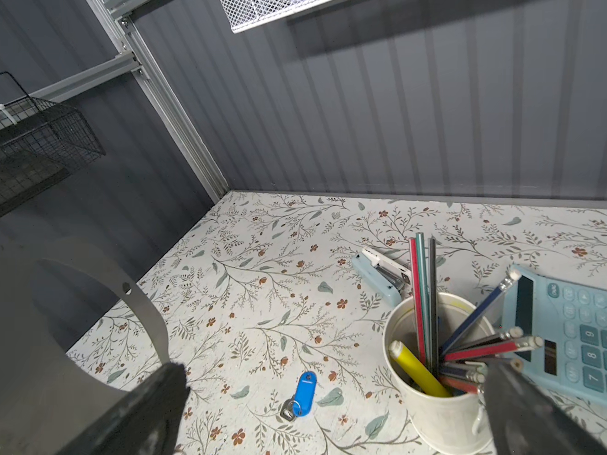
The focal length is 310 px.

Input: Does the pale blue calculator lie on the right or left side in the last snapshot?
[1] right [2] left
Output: 1
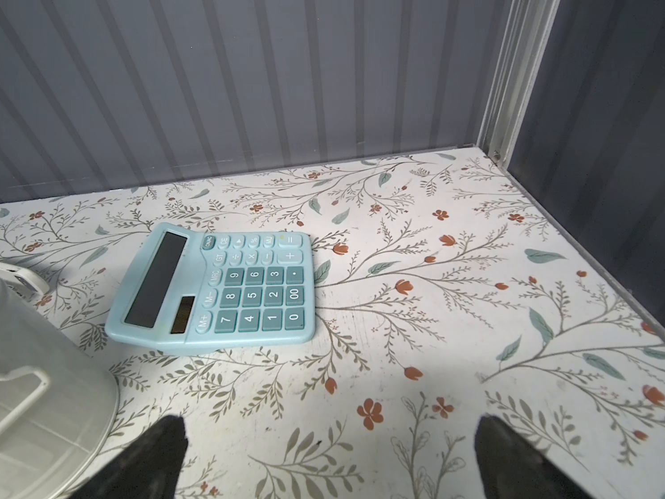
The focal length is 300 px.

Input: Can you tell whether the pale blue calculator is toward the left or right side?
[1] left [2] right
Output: 1
